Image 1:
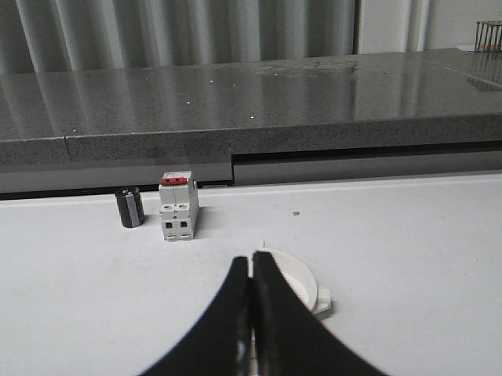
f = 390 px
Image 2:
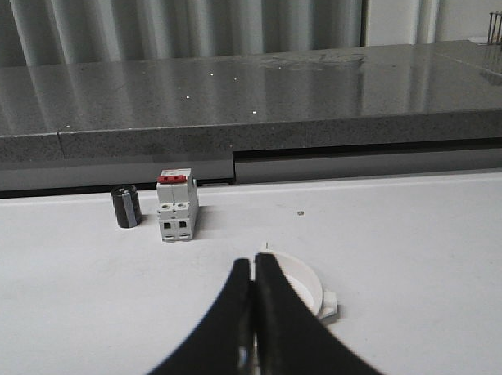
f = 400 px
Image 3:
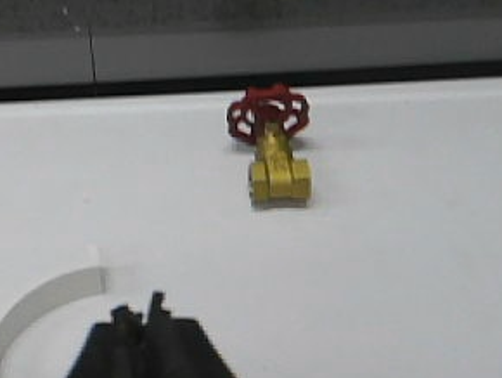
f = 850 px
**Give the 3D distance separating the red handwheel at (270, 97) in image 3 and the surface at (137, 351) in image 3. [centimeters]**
Roughly 41.2 centimeters.

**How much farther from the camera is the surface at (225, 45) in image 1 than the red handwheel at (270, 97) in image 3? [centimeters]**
54.8 centimeters.

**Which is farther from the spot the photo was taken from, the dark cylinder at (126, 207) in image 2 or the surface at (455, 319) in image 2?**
The dark cylinder at (126, 207) in image 2.

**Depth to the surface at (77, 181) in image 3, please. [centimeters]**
Roughly 52.4 centimeters.

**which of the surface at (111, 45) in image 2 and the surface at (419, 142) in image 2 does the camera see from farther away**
The surface at (111, 45) in image 2.

